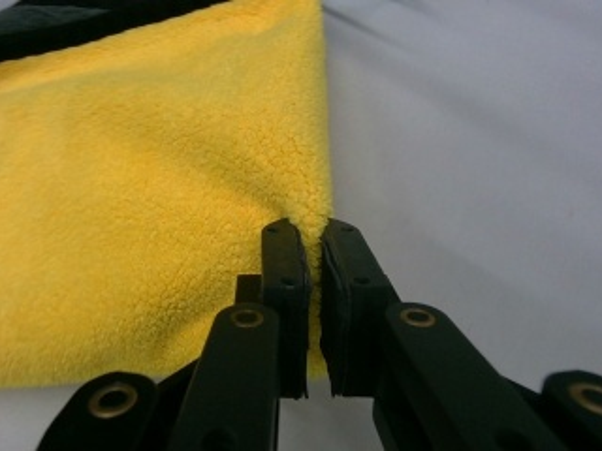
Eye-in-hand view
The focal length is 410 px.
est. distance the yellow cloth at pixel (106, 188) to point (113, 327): 0.054 m
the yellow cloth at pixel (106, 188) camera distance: 0.135 m
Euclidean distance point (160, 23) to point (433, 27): 0.118 m
